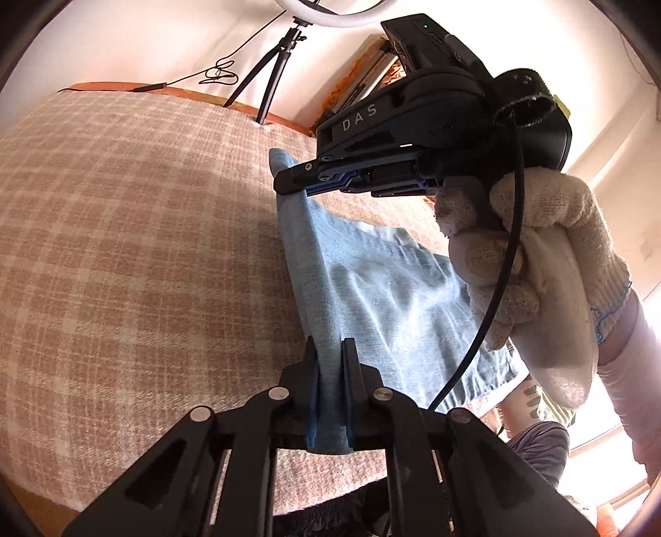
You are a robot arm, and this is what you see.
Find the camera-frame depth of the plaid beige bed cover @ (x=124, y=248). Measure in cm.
Depth: 15.9 centimetres.

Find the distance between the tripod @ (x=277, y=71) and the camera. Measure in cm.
Somewhere near 33.9 centimetres.

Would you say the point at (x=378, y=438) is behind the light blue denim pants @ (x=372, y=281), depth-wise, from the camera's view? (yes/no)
No.

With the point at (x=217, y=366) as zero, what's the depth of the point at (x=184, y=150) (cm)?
By about 9.9 centimetres.

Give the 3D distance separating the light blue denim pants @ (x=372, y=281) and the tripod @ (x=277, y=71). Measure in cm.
My estimate is 40.9 centimetres.

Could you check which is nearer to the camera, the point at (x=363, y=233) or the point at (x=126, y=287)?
The point at (x=126, y=287), it seems.

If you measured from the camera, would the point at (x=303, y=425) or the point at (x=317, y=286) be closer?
Looks like the point at (x=303, y=425).

